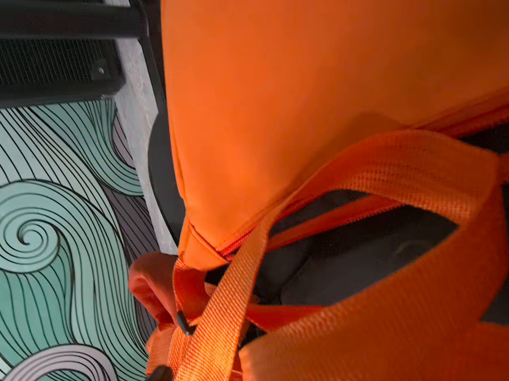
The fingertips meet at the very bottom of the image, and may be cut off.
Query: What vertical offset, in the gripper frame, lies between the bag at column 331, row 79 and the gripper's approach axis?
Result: up 8.5 cm
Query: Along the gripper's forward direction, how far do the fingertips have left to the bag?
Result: 4.7 cm
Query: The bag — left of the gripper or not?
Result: no
